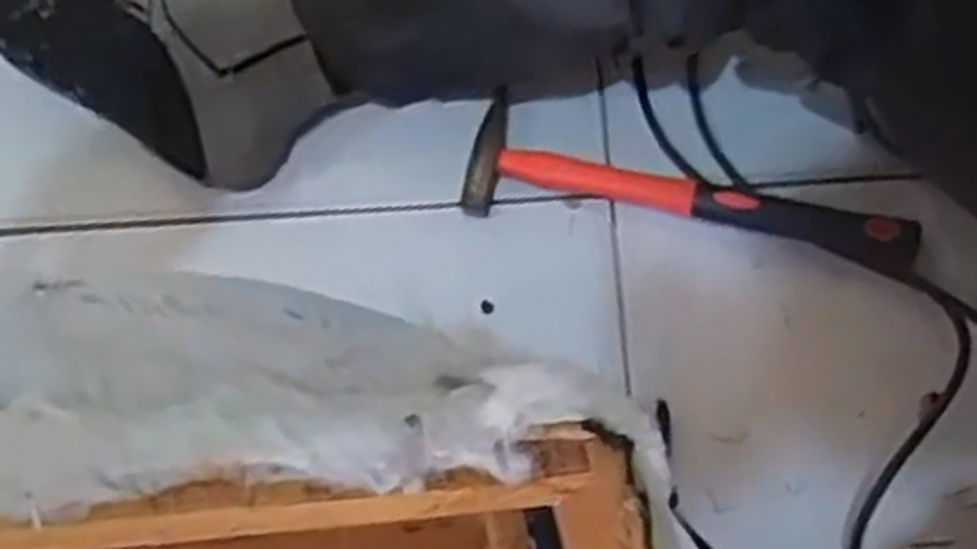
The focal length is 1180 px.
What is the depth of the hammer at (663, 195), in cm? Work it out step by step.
Opposite edges: (472, 146), (905, 276)
Actual span across the view ≈ 27.1 cm
Apparent span = √((905 − 472)² + (276 − 146)²) = 452 px
Depth = focal length × actual span / apparent span = 1180 × 27.1 / 452 = 70.7 cm
